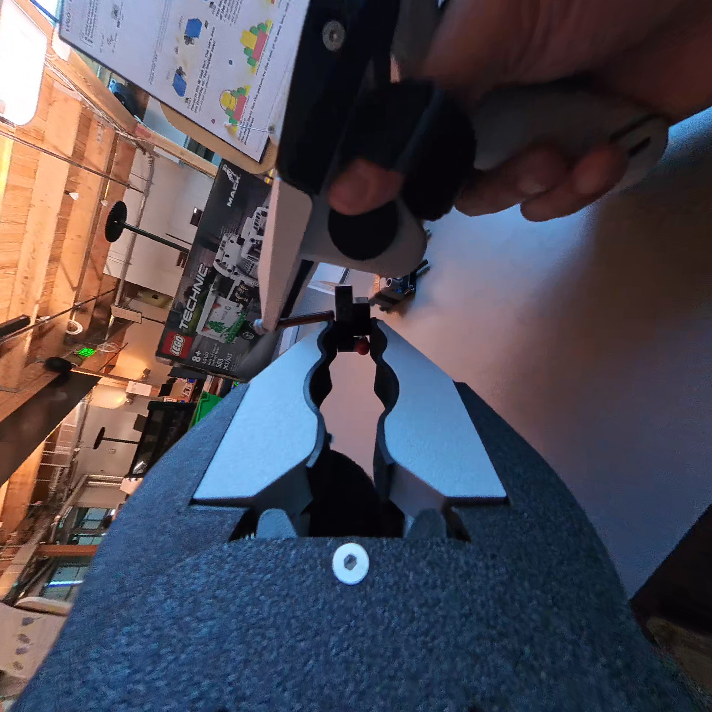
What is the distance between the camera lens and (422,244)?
11.4cm

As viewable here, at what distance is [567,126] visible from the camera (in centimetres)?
9.8

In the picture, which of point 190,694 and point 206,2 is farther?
point 206,2

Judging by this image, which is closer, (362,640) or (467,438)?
(362,640)

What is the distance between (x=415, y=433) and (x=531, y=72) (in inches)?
4.21

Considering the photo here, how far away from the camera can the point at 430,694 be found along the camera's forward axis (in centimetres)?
3.8

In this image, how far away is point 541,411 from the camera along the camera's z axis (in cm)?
12.9

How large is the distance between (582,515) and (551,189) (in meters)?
0.11

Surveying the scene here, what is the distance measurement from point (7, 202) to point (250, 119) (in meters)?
5.54

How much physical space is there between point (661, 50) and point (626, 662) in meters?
0.14

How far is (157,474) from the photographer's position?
6.8 centimetres

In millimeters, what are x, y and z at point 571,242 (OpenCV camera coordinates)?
(101, -53, 140)

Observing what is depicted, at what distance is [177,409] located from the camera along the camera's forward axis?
1.42m

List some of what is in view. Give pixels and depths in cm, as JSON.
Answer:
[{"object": "grey table", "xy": [539, 346], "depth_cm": 13.8}, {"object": "red pin", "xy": [361, 348], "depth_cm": 13.7}, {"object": "axle", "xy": [304, 319], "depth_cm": 14.4}]

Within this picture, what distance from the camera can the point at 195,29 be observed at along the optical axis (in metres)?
0.47

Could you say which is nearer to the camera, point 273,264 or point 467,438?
point 467,438

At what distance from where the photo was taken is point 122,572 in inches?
2.05

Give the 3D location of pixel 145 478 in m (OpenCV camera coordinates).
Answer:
(-0.048, 0.028, 0.068)
